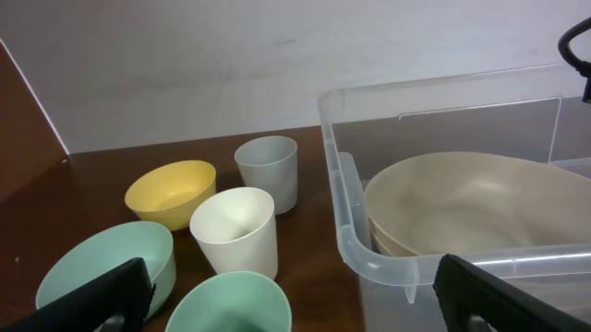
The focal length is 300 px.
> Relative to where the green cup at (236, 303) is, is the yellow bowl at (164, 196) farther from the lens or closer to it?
farther
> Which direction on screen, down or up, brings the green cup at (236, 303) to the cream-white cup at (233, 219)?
up
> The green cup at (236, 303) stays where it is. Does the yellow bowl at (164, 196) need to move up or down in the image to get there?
down
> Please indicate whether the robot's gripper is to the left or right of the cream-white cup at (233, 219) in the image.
right
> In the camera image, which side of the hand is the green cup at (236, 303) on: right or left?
left
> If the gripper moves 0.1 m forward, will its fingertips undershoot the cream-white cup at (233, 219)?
yes
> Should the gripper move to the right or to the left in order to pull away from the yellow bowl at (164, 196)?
right
